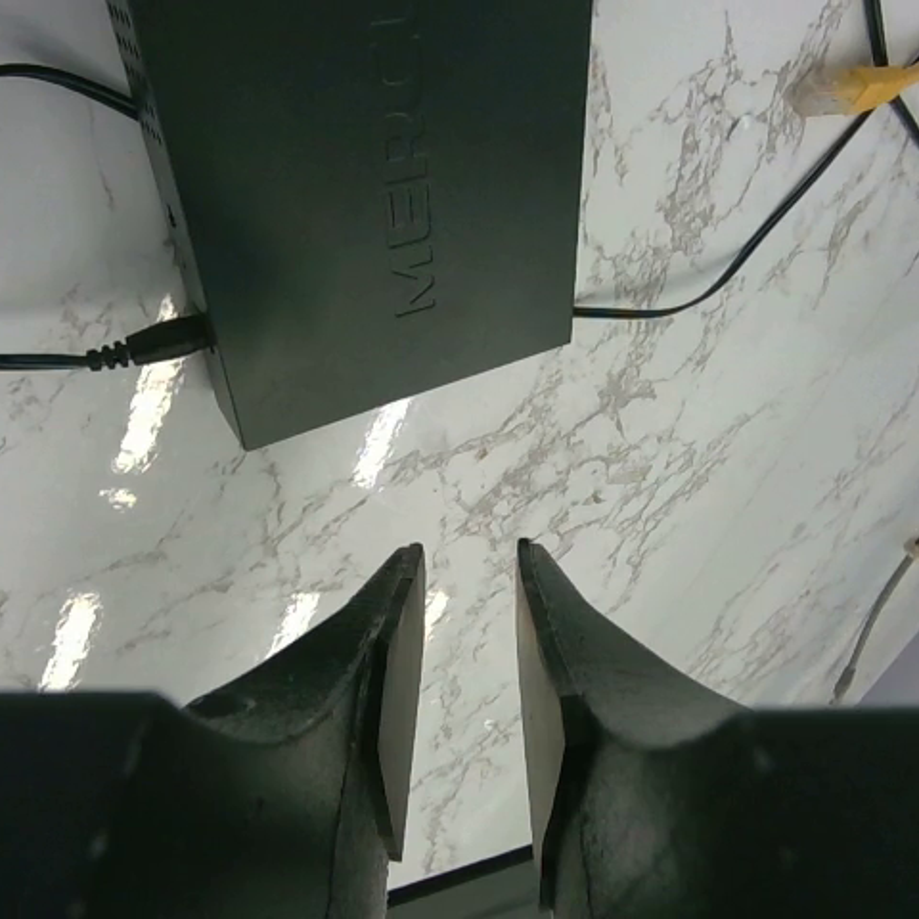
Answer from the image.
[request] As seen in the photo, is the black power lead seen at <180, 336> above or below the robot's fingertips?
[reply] In the photo, the black power lead seen at <180, 336> is above the robot's fingertips.
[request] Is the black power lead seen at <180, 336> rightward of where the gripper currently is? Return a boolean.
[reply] False
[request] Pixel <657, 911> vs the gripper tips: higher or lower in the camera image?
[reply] In the camera image, pixel <657, 911> appears lower than the gripper tips.
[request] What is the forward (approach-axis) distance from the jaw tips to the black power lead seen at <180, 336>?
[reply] The black power lead seen at <180, 336> is 1.9 in ahead.
